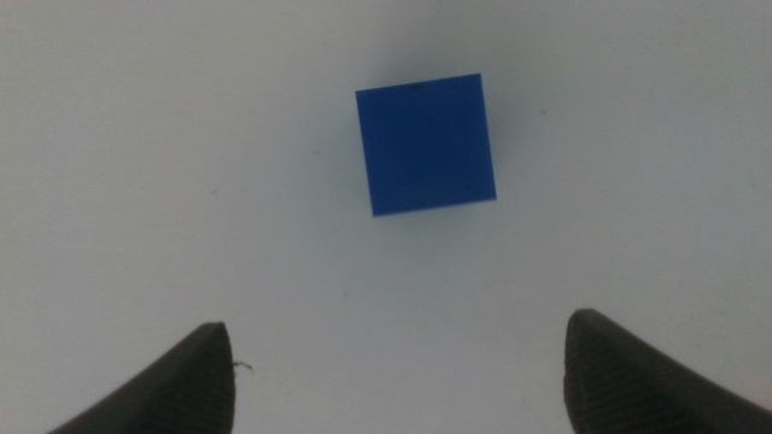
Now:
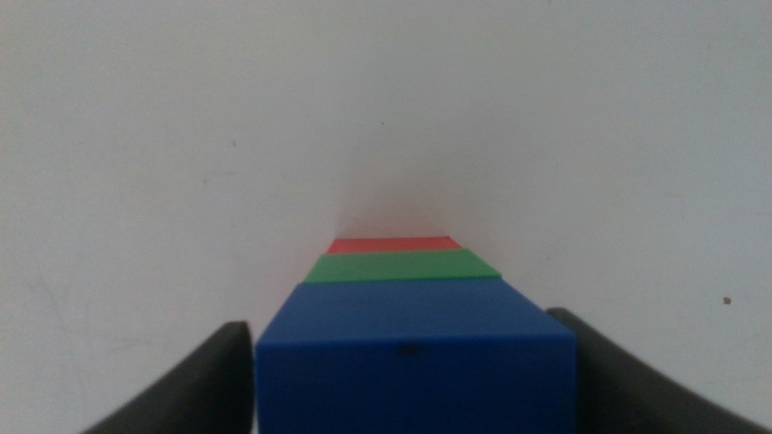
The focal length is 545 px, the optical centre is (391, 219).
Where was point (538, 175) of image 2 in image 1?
out of view
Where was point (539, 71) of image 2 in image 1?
out of view
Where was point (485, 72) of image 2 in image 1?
out of view
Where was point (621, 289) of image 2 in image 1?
out of view
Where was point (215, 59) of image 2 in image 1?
[709, 233]
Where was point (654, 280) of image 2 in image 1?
out of view
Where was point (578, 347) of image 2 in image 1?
on the gripper
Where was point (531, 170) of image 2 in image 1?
out of view
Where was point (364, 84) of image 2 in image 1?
out of view
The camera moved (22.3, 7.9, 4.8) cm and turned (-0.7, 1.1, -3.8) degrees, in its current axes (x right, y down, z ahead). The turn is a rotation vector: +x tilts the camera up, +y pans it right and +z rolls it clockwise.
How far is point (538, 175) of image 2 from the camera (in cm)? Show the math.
Match in image 1: out of view, so can't triangulate
Depth: about 23.0 cm
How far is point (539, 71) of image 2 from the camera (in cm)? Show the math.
Match in image 1: out of view, so can't triangulate
Depth: about 22.8 cm
